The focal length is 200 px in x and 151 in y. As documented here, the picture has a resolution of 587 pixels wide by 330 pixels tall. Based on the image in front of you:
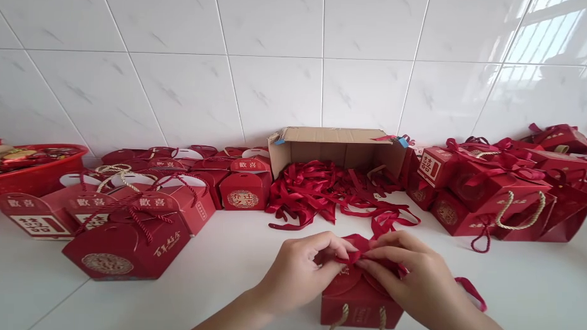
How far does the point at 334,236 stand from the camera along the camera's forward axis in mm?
225

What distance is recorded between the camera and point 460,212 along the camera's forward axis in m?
0.341

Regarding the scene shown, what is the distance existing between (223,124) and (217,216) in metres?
0.380

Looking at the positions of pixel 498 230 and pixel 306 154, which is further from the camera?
pixel 306 154

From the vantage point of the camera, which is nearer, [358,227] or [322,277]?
[322,277]

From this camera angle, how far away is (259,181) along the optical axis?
47.5 cm

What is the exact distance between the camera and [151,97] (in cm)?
67.3

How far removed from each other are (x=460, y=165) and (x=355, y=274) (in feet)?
1.094

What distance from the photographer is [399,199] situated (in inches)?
19.93

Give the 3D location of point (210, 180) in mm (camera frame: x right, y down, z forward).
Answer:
(-178, 45, 485)

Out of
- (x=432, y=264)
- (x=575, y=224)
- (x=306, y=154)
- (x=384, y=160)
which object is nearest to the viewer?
(x=432, y=264)

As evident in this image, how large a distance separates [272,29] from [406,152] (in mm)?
546

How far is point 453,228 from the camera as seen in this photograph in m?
0.369

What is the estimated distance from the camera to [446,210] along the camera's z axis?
38.6cm

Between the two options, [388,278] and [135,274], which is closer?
[388,278]

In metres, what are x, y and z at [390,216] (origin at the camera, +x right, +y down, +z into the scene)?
(0.219, 0.155, 0.429)

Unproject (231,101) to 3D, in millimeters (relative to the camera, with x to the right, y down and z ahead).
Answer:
(-181, -255, 634)

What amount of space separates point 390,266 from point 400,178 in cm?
41.6

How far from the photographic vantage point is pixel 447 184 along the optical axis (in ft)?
1.246

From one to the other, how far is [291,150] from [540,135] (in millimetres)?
865

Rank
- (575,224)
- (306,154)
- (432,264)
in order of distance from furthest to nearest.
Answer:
(306,154) > (575,224) > (432,264)

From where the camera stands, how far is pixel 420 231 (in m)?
0.389

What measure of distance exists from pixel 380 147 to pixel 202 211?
1.769ft
